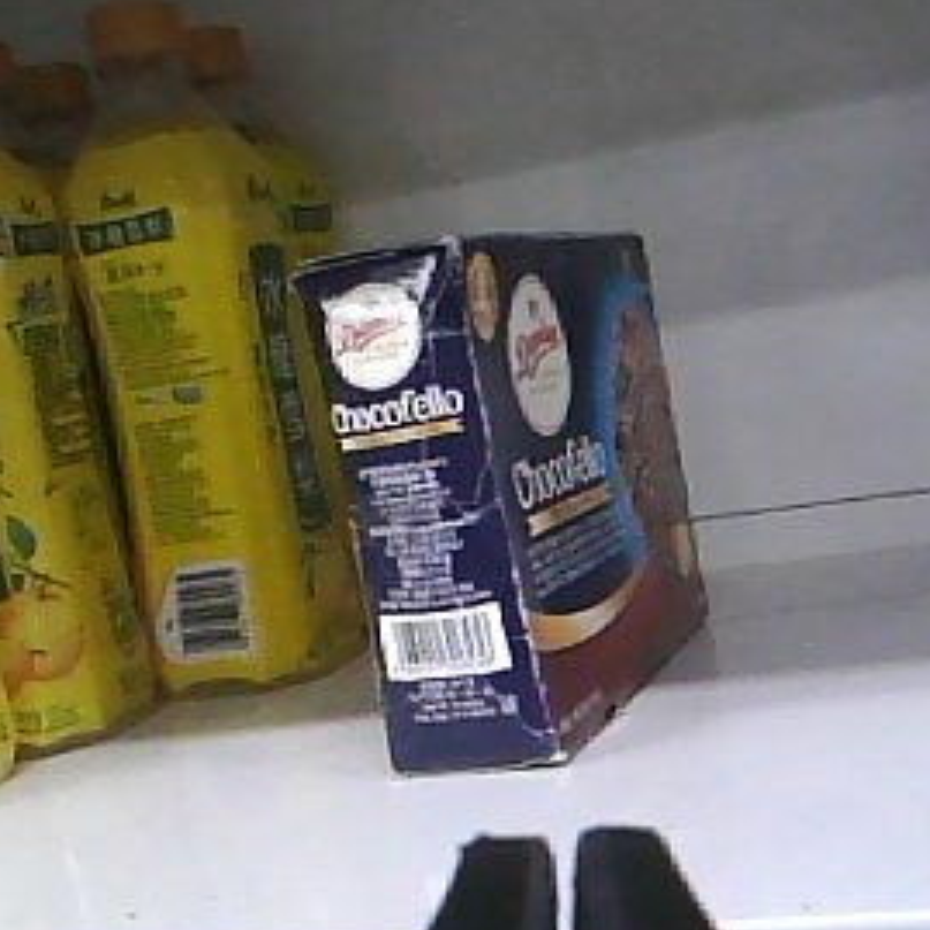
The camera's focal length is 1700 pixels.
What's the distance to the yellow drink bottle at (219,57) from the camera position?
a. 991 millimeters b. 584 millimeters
b
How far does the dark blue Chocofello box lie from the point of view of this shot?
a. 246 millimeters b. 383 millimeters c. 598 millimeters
b
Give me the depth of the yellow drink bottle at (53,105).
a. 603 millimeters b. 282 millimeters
a
